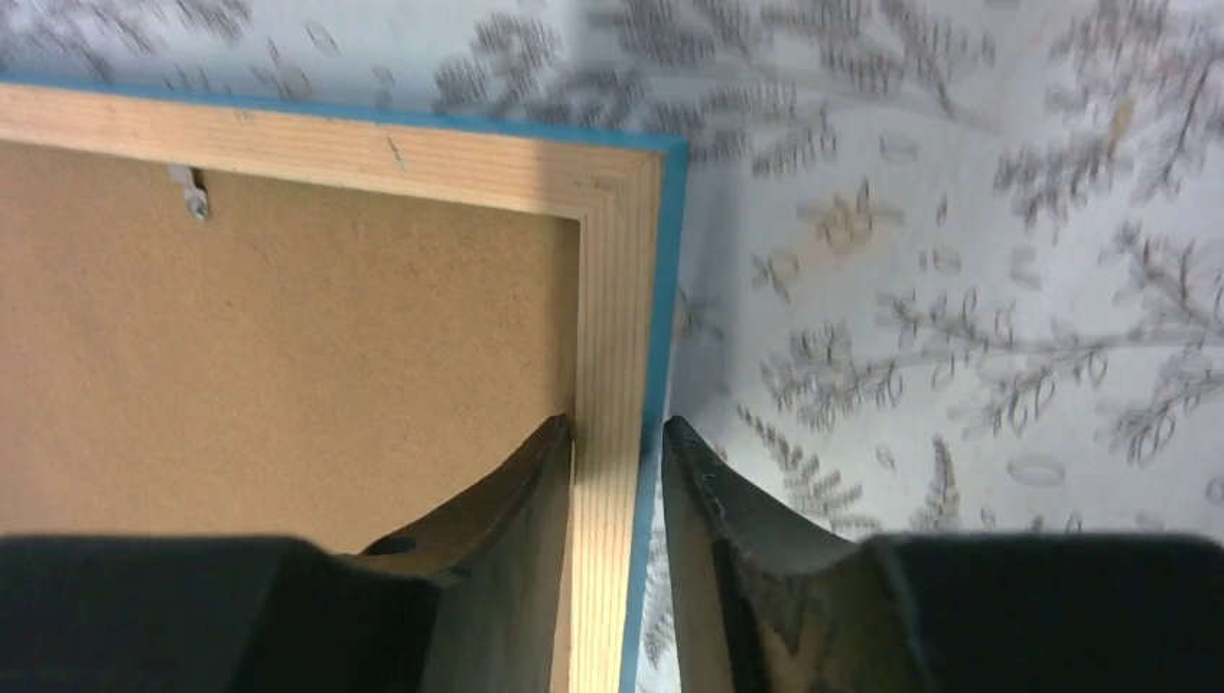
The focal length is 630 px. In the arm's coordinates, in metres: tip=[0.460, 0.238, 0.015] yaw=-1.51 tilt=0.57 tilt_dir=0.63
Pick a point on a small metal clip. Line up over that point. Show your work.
Small metal clip: at (197, 194)
Spot straight below the gripper: (614, 430)
Offset right in the image ≈ -0.119 m
Offset up in the image ≈ 0.050 m
Image right, in the arm's axes = (cos(yaw), sin(yaw)) = (cos(-1.51), sin(-1.51)) = (0.061, -0.998)
Image up, in the arm's axes = (-sin(yaw), cos(yaw)) = (0.998, 0.061)
Move = offset right × image right + offset up × image up = -0.119 × (0.061, -0.998) + 0.050 × (0.998, 0.061) = (0.043, 0.122) m
New position = tip + move = (0.460, 0.238) + (0.043, 0.122) = (0.503, 0.360) m
Distance to move = √(0.043² + 0.122²) = 0.129 m
Lined up before moving (within 0.02 m)? 0.129 ≥ 0.02, so no
